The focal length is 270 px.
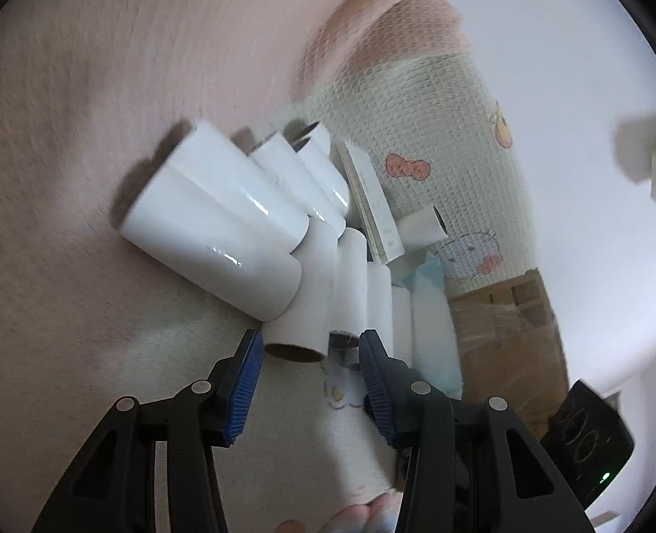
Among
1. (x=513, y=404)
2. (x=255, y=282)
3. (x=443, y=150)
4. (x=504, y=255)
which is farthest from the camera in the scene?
(x=504, y=255)

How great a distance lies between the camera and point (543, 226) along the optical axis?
46.4 cm

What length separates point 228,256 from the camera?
12.4 cm

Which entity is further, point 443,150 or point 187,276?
point 443,150

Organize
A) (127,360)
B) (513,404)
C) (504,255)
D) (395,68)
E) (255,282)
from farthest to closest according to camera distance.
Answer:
(504,255) → (395,68) → (513,404) → (255,282) → (127,360)

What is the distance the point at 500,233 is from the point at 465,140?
0.161 meters

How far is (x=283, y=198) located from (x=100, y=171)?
0.112 m

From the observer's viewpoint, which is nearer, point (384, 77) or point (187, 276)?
point (187, 276)

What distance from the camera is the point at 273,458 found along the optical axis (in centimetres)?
13.9

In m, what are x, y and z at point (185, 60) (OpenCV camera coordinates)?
(-0.074, -0.110, 0.095)

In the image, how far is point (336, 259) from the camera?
0.213m

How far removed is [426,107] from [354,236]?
0.175 metres

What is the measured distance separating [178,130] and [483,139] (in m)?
0.314

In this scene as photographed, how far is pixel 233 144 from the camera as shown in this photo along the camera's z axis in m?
0.139

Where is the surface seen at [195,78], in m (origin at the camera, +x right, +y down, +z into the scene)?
(-0.076, -0.112, 0.115)

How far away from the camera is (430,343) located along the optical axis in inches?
9.64

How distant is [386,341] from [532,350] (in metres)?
0.163

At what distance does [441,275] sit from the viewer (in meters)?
0.301

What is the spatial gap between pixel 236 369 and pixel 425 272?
25.6cm

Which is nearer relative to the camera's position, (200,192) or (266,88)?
(200,192)

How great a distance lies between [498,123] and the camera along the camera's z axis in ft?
0.789

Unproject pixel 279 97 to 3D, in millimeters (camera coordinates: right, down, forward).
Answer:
(-46, -165, 220)

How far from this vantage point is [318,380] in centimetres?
19.7
